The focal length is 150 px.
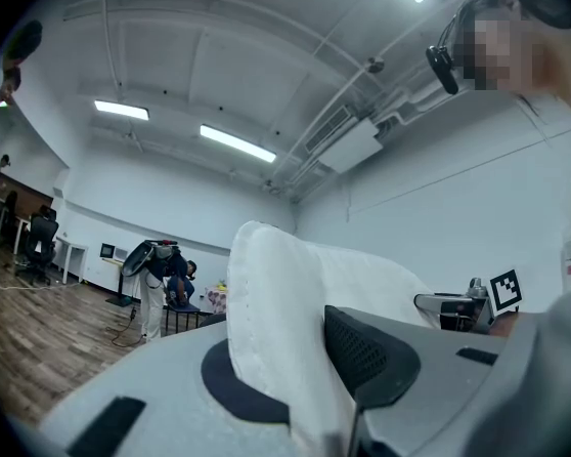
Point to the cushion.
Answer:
(276, 328)

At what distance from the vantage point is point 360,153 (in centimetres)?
192.5

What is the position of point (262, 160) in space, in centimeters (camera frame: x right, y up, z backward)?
(-49.1, 140.4, -307.0)

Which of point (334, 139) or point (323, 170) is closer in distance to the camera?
point (334, 139)

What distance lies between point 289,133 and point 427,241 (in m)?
2.630

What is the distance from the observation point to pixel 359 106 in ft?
5.165

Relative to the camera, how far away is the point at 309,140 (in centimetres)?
209.7

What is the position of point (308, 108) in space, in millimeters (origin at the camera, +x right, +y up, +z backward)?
(311, 1842, -2014)

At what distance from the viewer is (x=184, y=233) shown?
9.333ft

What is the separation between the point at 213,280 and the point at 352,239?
2.735 m

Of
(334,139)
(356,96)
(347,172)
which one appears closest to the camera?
(356,96)

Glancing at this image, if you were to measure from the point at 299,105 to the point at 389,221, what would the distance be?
2124 millimetres

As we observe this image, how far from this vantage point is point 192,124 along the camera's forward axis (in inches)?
92.03

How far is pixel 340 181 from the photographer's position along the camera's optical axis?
2685 millimetres

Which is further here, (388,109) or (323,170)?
(323,170)

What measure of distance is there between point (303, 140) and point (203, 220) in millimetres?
2488

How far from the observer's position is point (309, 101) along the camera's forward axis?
6.294 feet

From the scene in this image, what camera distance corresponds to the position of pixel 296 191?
372.7cm
